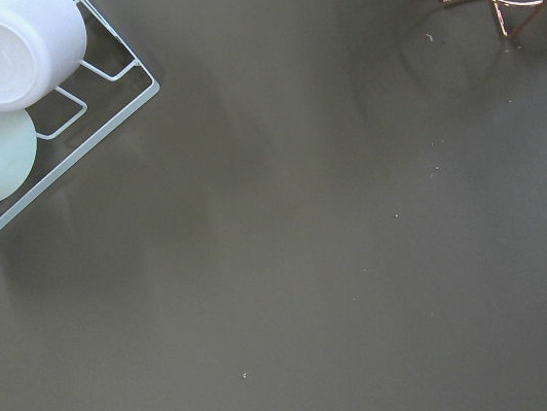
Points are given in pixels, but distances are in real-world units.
<question>I want to know how far pixel (515,61) is from pixel (144,363). Roughly is fine.</question>
<answer>around 38 centimetres</answer>
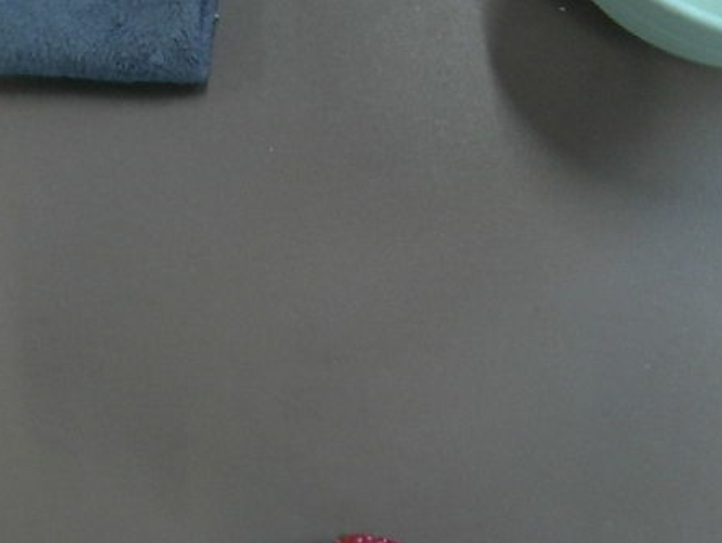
<question>I want to know how far pixel (460,367) is from pixel (664,431). Roughly is fine.</question>
<answer>around 6 centimetres</answer>
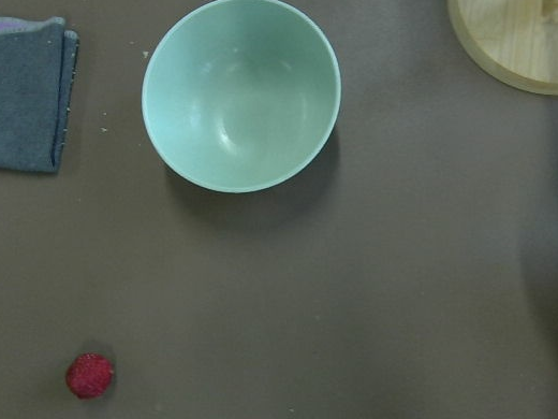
<question>I want to know how far pixel (44,53) is from pixel (91,123). Roughly is fine.</question>
<answer>around 7 centimetres</answer>
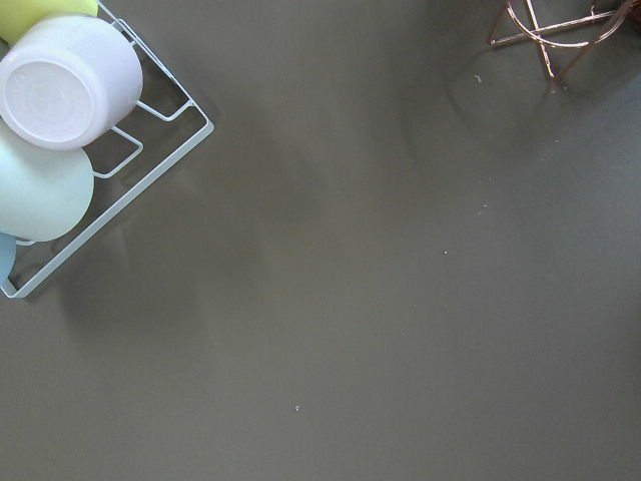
<question>I want to know how far pixel (512,88) is from pixel (33,301). Roughly is fine.</question>
<answer>around 44 centimetres</answer>
